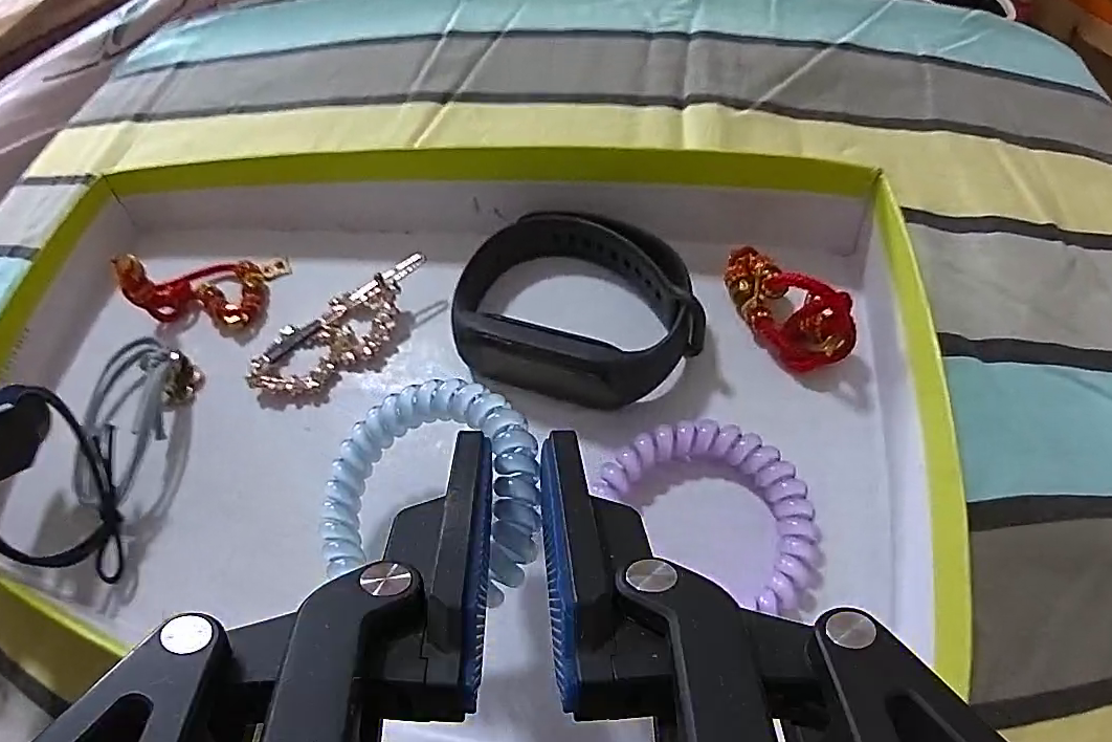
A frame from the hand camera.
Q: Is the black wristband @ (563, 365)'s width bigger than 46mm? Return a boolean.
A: true
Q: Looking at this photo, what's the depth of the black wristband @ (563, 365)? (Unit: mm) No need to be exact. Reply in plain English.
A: 151mm.
